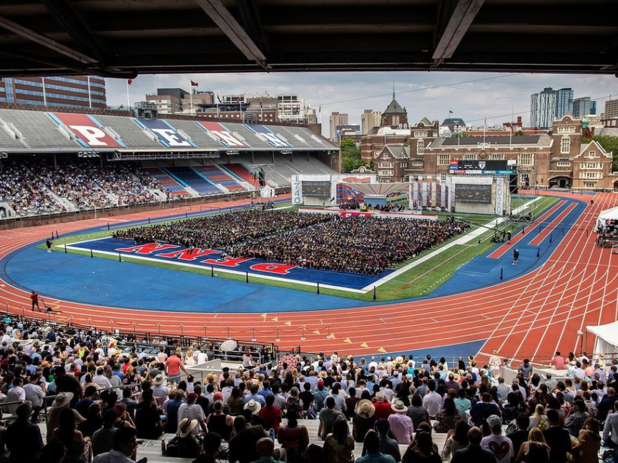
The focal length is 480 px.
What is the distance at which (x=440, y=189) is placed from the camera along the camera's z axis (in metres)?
51.9

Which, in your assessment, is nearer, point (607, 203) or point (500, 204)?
point (500, 204)

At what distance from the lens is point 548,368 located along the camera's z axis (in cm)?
1343

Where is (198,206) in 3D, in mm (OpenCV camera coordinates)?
(-13947, -3215, 61341)

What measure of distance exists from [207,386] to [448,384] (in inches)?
175

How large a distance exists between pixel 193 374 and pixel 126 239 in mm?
29713

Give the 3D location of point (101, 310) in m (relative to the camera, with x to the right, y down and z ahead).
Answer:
(-9.73, 3.72, 23.01)

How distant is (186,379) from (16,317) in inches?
458

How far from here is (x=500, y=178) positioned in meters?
48.8

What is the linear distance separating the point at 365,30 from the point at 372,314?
1670cm

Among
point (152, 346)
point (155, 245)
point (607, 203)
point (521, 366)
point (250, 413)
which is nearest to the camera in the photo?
point (250, 413)

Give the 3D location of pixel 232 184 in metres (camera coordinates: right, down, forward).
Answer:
(-11.41, -6.97, 71.98)

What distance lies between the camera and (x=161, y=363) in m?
11.1

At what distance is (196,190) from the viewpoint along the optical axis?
65864mm

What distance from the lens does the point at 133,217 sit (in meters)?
52.8

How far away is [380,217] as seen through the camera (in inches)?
1833

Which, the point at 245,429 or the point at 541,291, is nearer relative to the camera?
the point at 245,429

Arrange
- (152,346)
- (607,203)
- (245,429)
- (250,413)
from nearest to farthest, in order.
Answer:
(245,429)
(250,413)
(152,346)
(607,203)

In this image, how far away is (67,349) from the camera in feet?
44.7

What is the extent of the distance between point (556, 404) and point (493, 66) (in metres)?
4.75

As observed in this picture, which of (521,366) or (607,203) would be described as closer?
(521,366)

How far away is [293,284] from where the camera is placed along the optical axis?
26.5 meters

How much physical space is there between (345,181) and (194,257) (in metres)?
26.7
